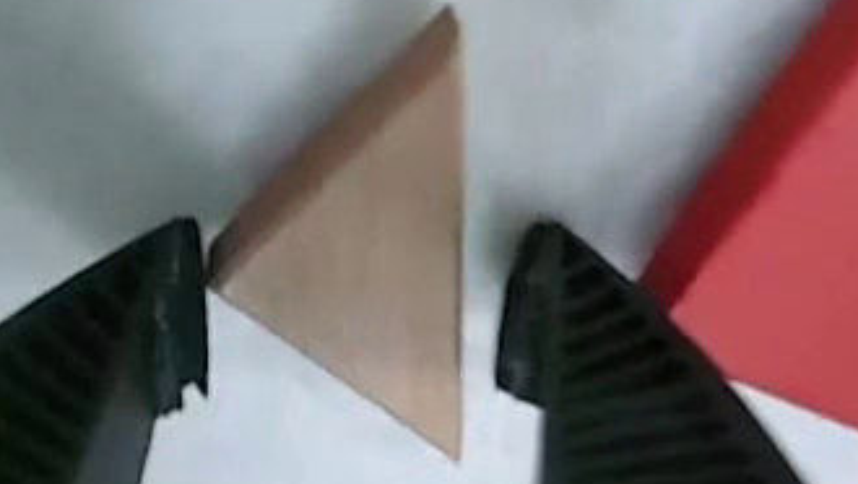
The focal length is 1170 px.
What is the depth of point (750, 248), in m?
0.113
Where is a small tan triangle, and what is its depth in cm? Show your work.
Pixel: (339, 261)
Edges: (224, 232), (461, 232)
Size in pixels = 461 - 224 = 237 px
Actual size ~ 2.4 cm
Depth = focal length * actual size / size in pixels = 1170 * 2.4 / 237 = 11.8 cm
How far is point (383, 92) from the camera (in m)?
0.112
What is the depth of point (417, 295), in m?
0.117
